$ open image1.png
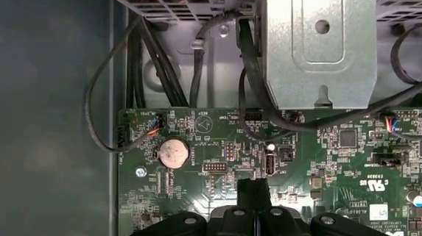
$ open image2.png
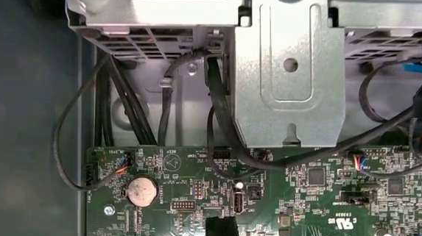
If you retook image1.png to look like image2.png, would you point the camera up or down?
up
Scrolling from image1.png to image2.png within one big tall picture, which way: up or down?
up
